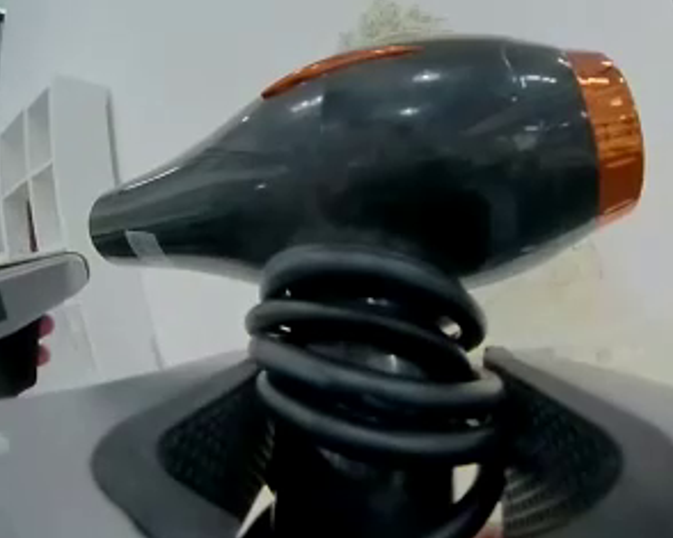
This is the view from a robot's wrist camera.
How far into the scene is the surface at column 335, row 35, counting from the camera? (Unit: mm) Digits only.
694
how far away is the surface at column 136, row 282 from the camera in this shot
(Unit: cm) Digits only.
135.3
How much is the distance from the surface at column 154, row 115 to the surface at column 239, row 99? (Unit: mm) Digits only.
440
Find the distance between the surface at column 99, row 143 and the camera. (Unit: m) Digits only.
1.218
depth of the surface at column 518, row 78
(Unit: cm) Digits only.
7.3
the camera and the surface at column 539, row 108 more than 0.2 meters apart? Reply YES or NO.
NO
